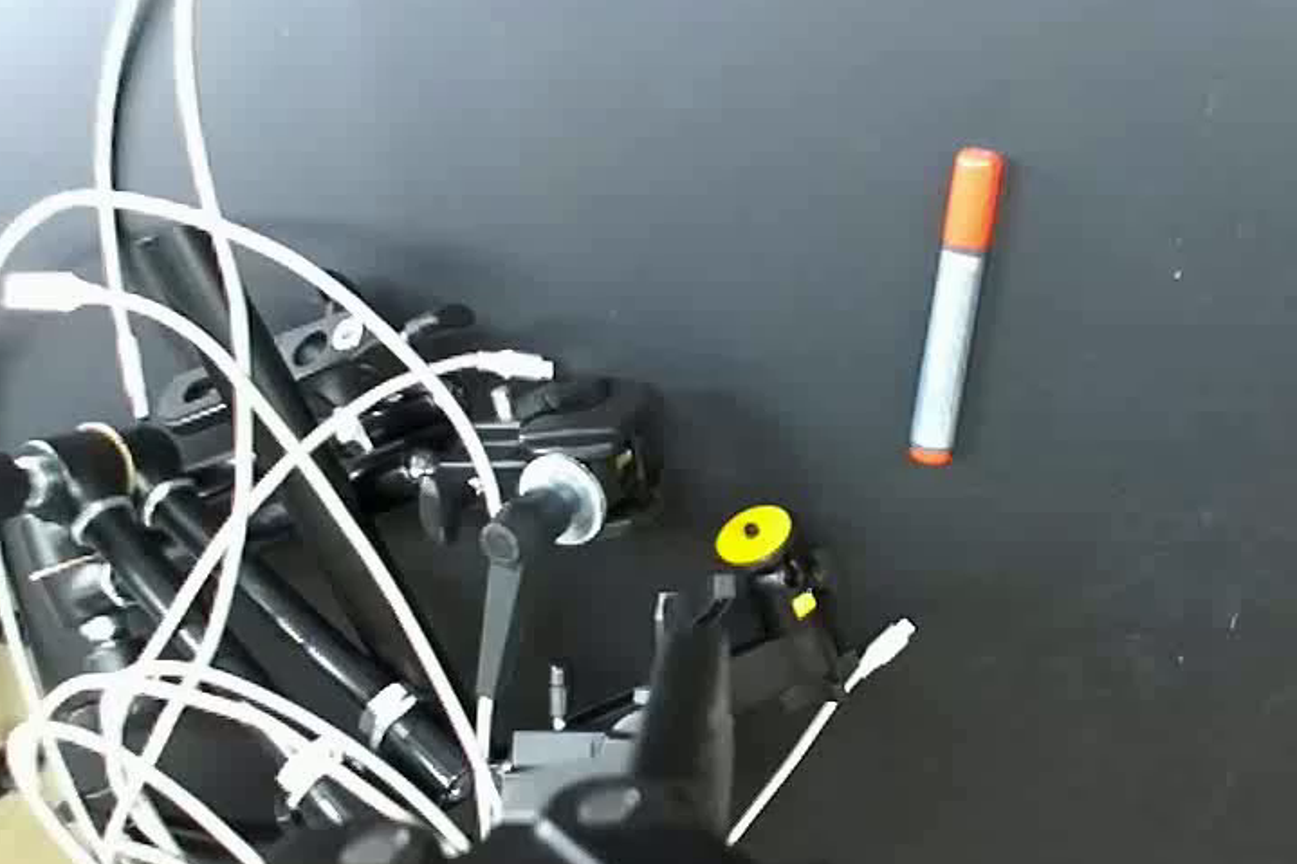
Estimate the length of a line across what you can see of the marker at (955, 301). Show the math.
Actual size: about 13.4 cm
Endpoints: (928, 464), (982, 149)
Size in the image = sqrt((982 - 928)^2 + (464 - 149)^2) = 320 px
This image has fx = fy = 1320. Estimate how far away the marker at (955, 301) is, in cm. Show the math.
Distance = focal length * actual size / size in the image = 1320 * 13.4 / 320 = 55.3 cm
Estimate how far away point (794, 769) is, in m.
0.660
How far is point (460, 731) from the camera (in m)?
0.539
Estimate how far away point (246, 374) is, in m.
0.497
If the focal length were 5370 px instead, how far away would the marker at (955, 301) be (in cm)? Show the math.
Distance = focal length * actual size / size in the image = 5370 * 13.4 / 320 = 224.9 cm
